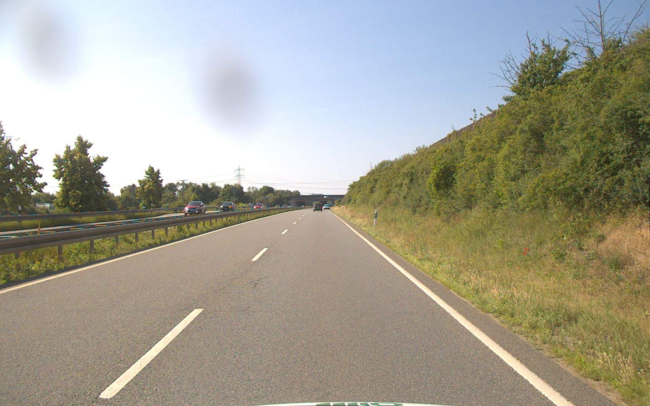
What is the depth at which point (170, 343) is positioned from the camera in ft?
19.2

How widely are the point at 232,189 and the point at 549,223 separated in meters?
39.8

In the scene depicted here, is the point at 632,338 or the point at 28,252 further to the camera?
the point at 28,252

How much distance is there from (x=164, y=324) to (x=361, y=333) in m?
2.46

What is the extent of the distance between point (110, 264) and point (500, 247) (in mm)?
10635

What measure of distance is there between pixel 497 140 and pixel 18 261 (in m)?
18.2

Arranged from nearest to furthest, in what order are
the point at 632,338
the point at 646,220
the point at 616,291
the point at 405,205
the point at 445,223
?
the point at 632,338 < the point at 616,291 < the point at 646,220 < the point at 445,223 < the point at 405,205

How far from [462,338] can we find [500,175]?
15720 mm

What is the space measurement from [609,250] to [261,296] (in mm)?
6982

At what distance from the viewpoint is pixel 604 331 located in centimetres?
592

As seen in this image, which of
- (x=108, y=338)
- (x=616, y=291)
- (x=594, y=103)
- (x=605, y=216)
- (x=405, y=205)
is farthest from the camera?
(x=405, y=205)

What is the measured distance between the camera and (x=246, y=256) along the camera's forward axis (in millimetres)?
15104

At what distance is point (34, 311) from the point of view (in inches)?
302

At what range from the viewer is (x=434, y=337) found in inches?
244

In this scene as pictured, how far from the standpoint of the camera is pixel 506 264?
13743 millimetres

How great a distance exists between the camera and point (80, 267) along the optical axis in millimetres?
12996

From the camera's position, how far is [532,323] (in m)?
6.56

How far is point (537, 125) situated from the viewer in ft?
60.8

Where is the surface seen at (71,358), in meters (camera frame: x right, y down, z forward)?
(-2.51, 1.47, 5.29)

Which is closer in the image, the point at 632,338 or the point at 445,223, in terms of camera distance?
the point at 632,338

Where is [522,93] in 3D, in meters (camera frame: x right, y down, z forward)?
(8.78, -4.64, 25.02)

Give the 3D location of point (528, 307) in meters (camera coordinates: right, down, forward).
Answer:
(2.59, 1.34, 7.14)

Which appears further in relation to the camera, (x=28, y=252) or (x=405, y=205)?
(x=405, y=205)
